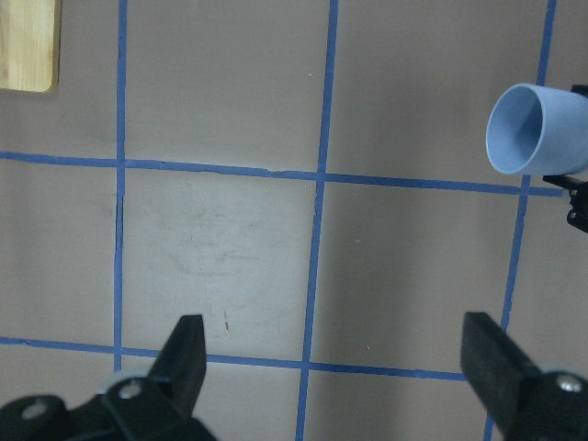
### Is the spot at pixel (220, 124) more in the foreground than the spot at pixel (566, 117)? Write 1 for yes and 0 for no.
0

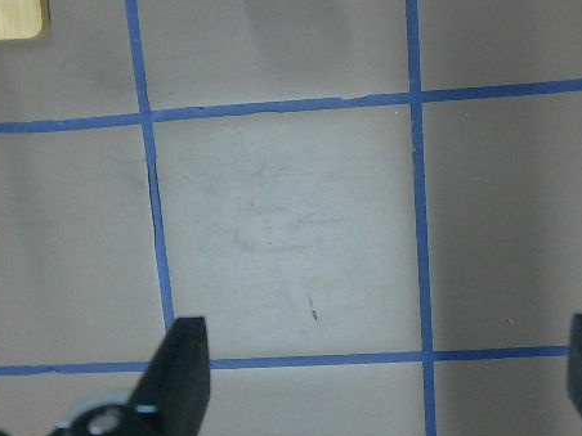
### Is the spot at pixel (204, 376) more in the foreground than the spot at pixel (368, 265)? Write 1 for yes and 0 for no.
1

